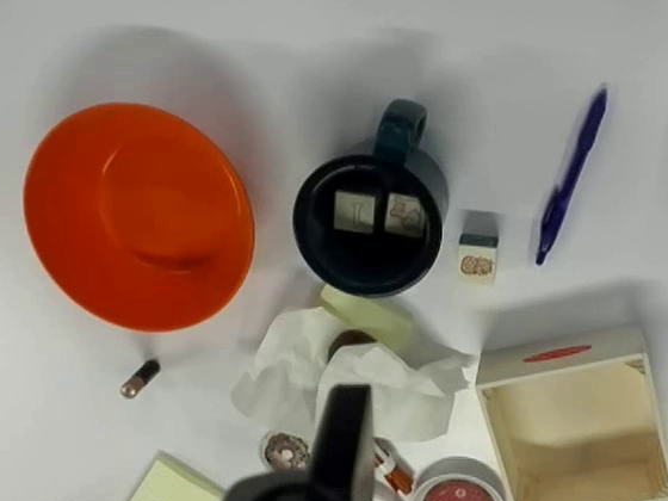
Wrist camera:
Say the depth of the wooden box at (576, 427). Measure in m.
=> 0.717 metres from the camera.
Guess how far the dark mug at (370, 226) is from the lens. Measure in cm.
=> It's about 65.2 centimetres away.
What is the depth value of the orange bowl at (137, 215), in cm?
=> Estimated at 73.9 centimetres.
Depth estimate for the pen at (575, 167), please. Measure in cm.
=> Roughly 64.6 centimetres.
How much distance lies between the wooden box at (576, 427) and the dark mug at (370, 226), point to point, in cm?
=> It comes to 25.3 centimetres.
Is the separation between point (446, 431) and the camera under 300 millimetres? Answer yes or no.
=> No.
